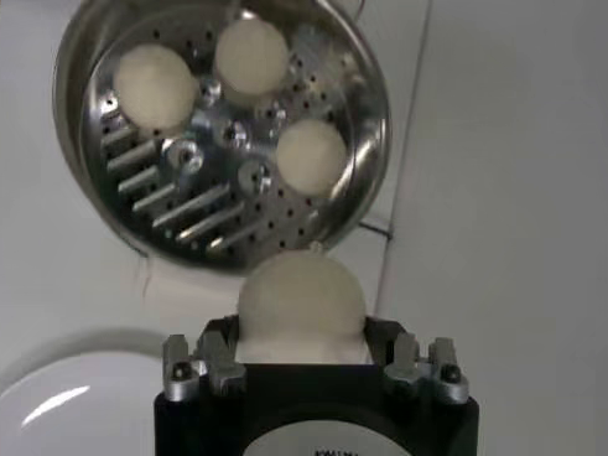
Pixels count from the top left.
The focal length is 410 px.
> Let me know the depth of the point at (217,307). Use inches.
~13.4 in
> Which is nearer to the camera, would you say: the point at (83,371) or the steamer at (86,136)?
the steamer at (86,136)
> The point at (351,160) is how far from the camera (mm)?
~438 mm
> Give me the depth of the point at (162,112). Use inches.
~14.7 in
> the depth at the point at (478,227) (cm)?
~67.4 cm
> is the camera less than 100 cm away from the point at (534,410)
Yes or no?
yes
